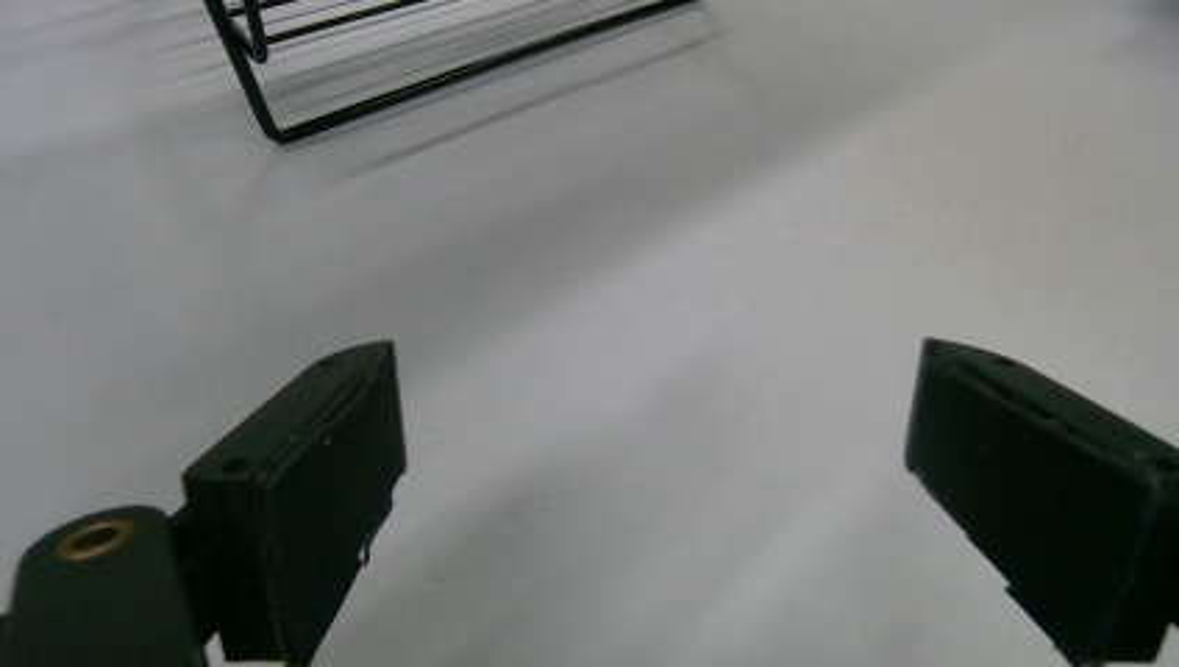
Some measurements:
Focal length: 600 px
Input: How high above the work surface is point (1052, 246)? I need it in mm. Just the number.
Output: 0
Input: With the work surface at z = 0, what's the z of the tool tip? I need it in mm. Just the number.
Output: 35
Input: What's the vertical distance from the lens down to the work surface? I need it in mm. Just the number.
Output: 129
